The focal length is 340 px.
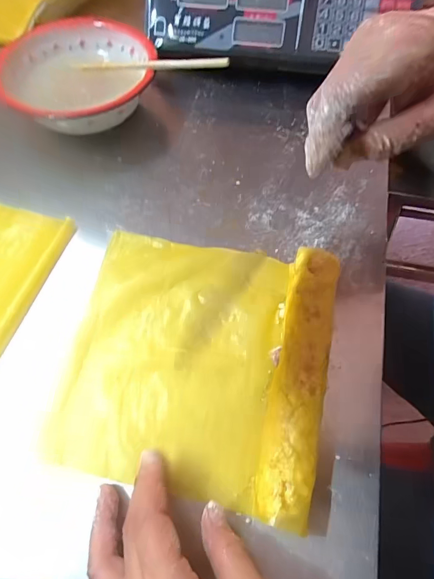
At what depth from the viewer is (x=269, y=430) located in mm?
231

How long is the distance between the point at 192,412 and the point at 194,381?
24mm

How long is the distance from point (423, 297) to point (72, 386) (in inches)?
19.95

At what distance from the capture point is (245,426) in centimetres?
24.9

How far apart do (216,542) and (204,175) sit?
12.91 inches

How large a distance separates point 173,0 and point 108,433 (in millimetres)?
489

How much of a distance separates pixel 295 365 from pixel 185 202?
0.672 feet

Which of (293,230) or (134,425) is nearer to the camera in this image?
(134,425)

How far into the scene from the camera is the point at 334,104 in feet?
0.66

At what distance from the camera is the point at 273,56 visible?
44.0 cm

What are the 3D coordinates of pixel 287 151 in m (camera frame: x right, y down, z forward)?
(0.079, -0.151, 0.398)

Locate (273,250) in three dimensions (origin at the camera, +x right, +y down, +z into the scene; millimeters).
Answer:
(53, -36, 329)

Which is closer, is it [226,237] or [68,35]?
[226,237]

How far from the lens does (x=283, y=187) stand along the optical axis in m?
0.37

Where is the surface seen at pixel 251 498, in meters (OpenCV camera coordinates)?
(0.024, 0.143, 0.221)

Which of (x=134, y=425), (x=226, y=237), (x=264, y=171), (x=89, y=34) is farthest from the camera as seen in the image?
(x=89, y=34)

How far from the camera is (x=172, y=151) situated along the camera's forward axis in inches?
16.12

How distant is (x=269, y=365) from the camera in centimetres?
27.1

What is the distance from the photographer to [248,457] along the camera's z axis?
23.7 centimetres

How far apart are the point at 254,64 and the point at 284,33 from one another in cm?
4.5

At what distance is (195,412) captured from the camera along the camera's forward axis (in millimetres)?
253

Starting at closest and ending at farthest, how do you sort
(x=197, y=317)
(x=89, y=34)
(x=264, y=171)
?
(x=197, y=317)
(x=264, y=171)
(x=89, y=34)

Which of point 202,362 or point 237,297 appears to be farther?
point 237,297
